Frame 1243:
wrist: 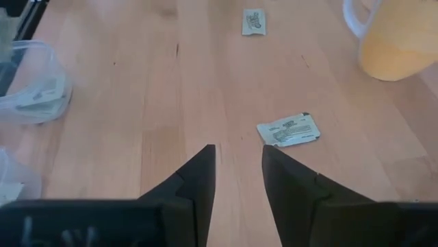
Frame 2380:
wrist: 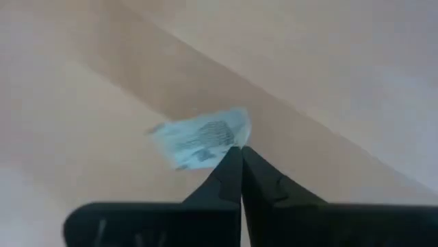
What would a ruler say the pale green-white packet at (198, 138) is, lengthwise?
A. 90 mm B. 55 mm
B
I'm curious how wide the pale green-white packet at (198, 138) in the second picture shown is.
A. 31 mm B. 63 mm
A
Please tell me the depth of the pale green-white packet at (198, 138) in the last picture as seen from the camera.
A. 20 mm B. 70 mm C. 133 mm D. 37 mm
C
